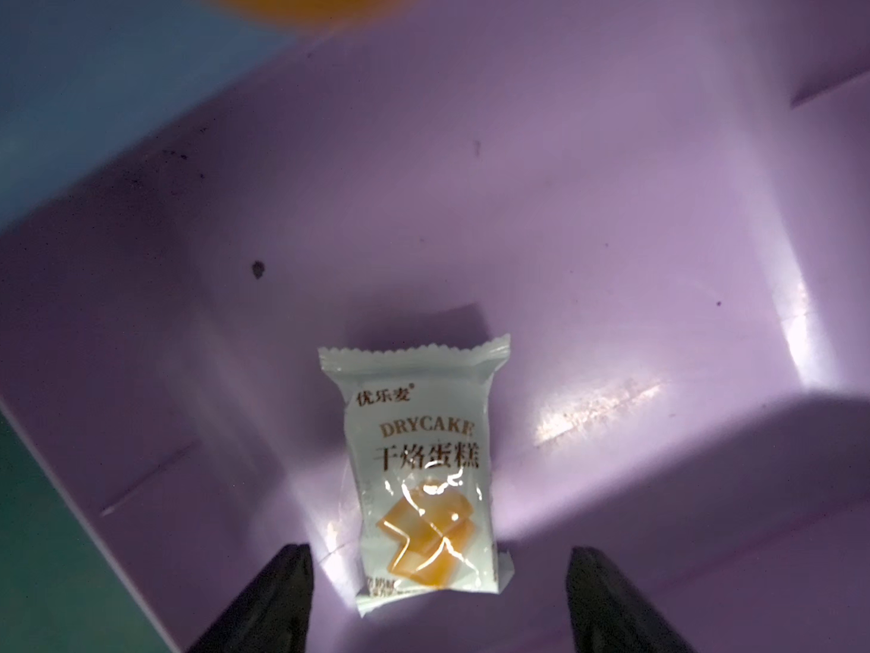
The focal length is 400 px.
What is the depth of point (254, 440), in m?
0.133
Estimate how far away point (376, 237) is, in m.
0.120
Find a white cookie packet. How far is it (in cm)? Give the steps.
Position in the image: (418, 437)
Opposite edges: (414, 349), (431, 590)
Apparent size = sqrt((431 - 414)^2 + (590 - 349)^2) = 242 px
Actual size ≈ 6.9 cm
Depth = focal length * actual size / apparent size = 400 * 6.9 / 242 = 11.4 cm
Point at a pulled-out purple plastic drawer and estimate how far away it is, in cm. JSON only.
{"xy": [707, 192], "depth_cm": 11.3}
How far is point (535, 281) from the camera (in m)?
0.120
